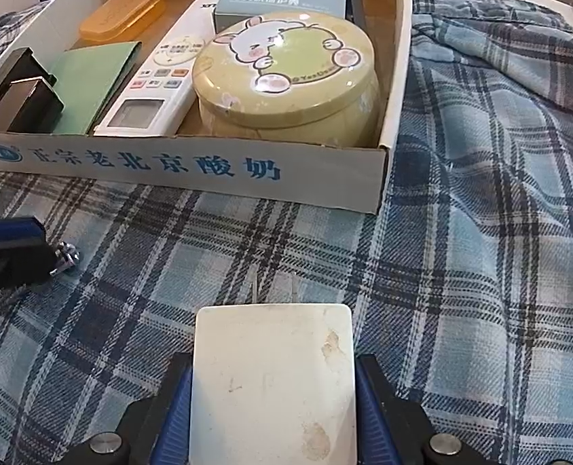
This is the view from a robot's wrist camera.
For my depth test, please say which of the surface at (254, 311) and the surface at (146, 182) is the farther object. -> surface at (146, 182)
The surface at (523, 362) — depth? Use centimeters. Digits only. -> 11.9
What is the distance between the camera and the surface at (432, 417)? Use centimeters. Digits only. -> 11.5
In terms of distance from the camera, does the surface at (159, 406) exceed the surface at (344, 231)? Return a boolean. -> False
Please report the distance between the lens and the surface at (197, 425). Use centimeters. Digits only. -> 10.2
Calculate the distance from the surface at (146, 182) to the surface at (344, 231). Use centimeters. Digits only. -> 9.0
